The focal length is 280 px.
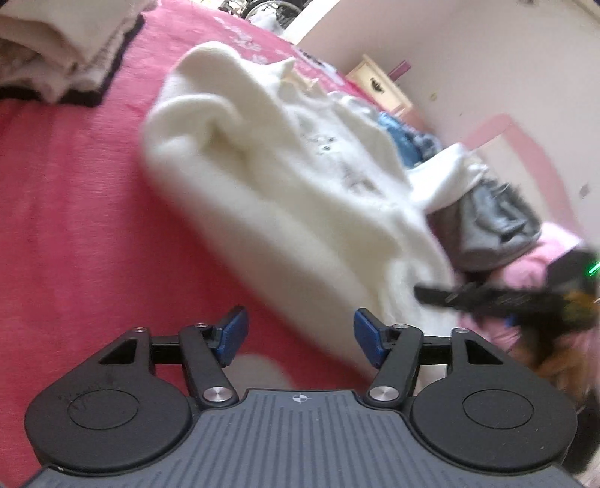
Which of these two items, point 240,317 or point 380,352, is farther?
point 240,317

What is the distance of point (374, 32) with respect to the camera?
4.582ft

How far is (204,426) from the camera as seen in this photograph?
51mm

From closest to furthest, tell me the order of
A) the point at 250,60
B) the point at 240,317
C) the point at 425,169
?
1. the point at 240,317
2. the point at 250,60
3. the point at 425,169

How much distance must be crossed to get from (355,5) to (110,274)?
1870 millimetres

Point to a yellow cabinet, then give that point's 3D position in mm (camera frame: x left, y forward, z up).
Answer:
(379, 85), at (-444, 1417, 937)

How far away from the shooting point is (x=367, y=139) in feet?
1.64

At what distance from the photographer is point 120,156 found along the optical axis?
17.6 cm

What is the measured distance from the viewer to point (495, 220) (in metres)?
0.53

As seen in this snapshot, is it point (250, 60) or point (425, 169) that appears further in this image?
point (425, 169)

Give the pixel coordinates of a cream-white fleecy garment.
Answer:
[270,180]

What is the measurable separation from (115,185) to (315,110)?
0.38 metres

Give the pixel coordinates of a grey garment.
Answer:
[495, 222]

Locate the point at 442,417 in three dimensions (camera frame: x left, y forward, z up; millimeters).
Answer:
(-32, 51, -39)

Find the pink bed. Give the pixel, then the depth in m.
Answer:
(75, 207), 0.136 m

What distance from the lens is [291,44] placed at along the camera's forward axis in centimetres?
62.3

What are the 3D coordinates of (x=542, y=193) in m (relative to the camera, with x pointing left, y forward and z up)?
(-1.249, 1.066, 0.273)

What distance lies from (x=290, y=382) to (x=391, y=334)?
0.11m

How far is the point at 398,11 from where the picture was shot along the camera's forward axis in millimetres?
1266

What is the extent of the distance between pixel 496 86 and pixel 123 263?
198.0 cm

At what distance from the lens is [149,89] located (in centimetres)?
22.7
